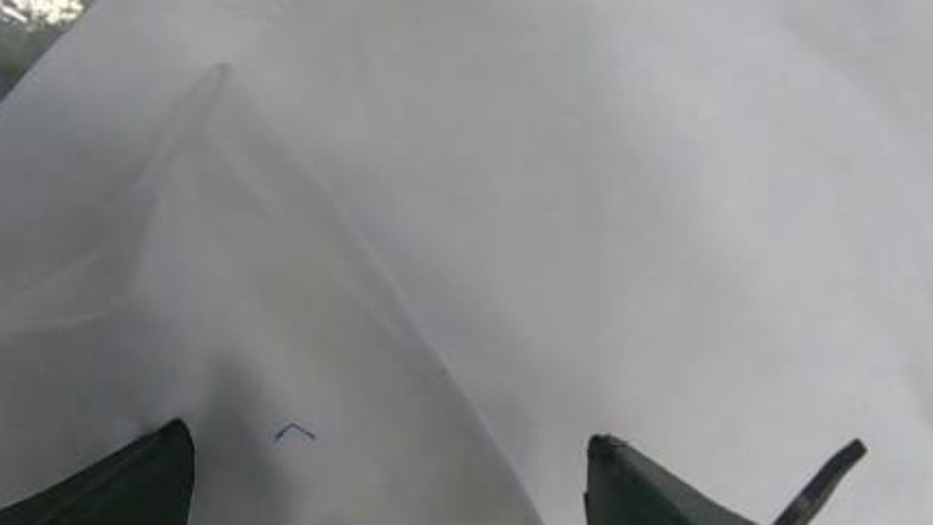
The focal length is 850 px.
I need the approach-axis distance from the fingertips to the white cloth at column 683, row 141. -> Around 0.069 m
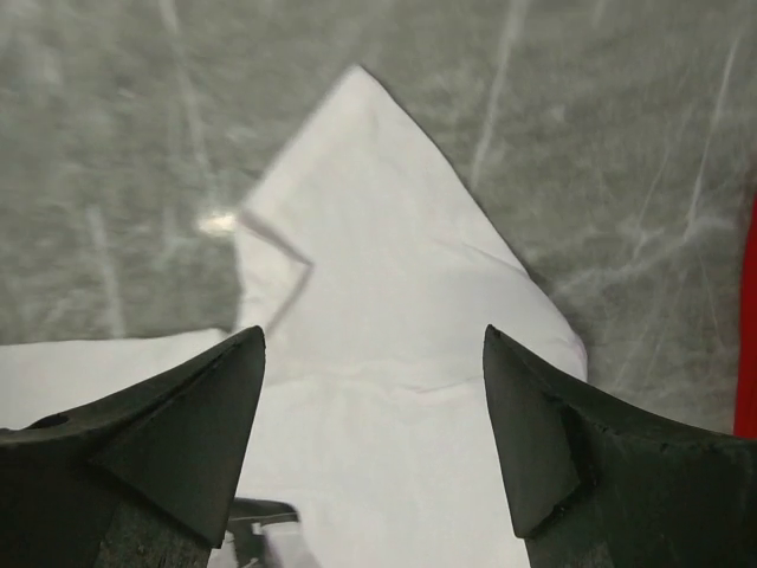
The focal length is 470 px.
I need the approach-axis distance from the fingertips to the white cloth at column 376, row 275. -> Around 0.110 m
